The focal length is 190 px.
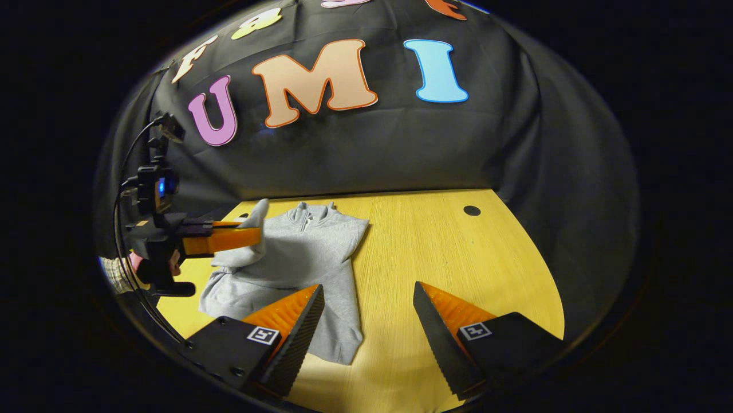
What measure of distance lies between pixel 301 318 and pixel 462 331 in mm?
91

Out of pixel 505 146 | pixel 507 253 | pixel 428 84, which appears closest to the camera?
pixel 507 253

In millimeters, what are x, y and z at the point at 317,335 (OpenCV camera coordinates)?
(-85, 241, 237)

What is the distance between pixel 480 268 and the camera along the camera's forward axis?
1.016 ft

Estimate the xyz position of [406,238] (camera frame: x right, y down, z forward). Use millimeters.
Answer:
(93, 74, 422)

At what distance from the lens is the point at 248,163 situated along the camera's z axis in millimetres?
586

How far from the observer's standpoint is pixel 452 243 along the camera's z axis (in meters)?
0.38

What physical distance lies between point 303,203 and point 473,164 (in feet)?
1.90

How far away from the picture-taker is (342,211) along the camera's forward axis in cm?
55.5

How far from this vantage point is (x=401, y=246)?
40.4cm

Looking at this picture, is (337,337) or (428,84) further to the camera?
(428,84)

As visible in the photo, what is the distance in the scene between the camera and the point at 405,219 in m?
0.48

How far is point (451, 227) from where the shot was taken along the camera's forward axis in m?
0.43

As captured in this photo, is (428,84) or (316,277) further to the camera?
(428,84)

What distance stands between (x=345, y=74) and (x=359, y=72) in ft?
0.14

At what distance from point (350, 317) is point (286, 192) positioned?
56.5cm

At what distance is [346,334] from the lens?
0.24m
